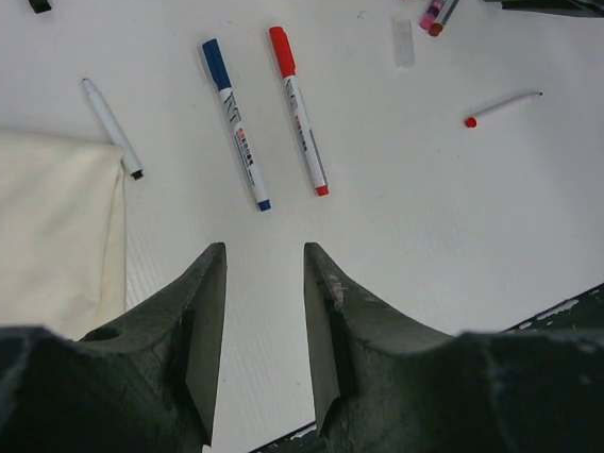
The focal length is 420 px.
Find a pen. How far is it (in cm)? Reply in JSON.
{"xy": [211, 48], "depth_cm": 31.8}
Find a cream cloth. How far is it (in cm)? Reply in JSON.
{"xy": [23, 208], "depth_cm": 28.1}
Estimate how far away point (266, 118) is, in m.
0.33
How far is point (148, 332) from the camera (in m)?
0.07
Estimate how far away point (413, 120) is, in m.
0.36
